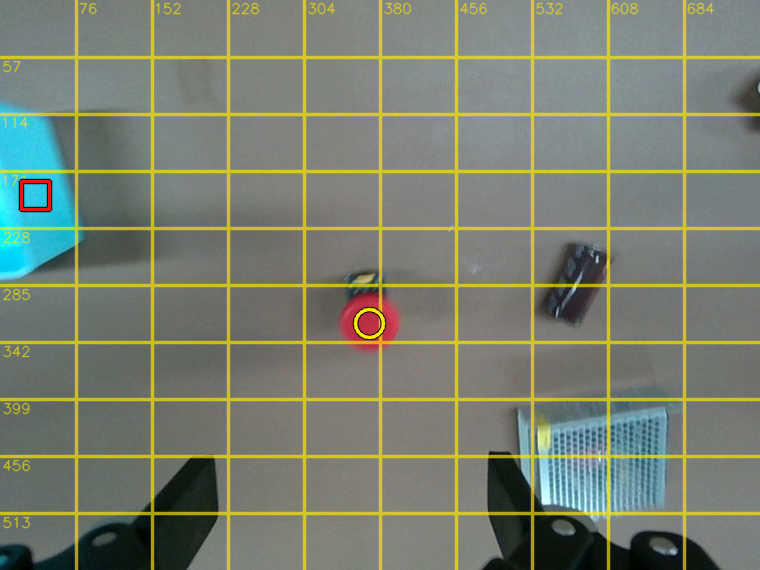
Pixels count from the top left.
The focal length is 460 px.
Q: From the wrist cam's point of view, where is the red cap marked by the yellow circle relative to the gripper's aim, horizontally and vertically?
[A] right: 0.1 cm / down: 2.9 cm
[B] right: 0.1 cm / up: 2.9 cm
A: B
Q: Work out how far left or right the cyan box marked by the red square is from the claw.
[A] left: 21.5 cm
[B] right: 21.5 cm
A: A
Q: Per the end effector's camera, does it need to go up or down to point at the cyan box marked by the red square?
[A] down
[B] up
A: B
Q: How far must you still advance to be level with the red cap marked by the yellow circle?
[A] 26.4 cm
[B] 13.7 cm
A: B
